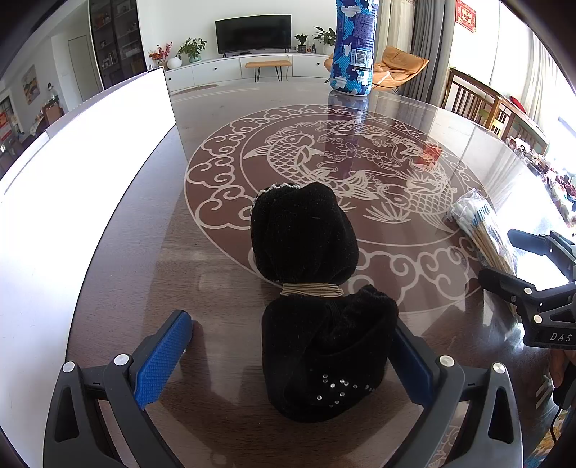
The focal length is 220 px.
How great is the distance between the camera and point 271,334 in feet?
0.263

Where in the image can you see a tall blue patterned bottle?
[352, 46]

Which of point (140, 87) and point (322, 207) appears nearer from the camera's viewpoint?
point (322, 207)

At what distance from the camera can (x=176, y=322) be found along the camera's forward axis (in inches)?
3.62

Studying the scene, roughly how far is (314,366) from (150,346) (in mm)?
65

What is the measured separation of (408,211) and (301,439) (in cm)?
17.8

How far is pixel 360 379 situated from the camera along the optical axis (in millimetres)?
71

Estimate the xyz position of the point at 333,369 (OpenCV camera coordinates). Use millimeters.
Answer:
(19, 44, 72)

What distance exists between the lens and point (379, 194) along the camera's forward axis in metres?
0.172

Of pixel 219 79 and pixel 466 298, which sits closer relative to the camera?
pixel 466 298

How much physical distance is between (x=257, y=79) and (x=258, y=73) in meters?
0.078

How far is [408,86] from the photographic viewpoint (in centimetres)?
175.0

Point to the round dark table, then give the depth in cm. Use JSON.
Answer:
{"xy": [216, 288], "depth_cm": 12.6}

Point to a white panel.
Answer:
(71, 179)

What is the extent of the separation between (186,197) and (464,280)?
234mm

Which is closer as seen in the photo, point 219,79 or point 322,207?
point 322,207

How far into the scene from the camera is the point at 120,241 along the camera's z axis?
0.146 m

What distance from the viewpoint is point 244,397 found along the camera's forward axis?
3.59 inches

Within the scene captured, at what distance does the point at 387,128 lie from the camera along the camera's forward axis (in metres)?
0.259

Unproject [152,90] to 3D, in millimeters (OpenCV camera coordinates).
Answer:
(-167, -205, 191)
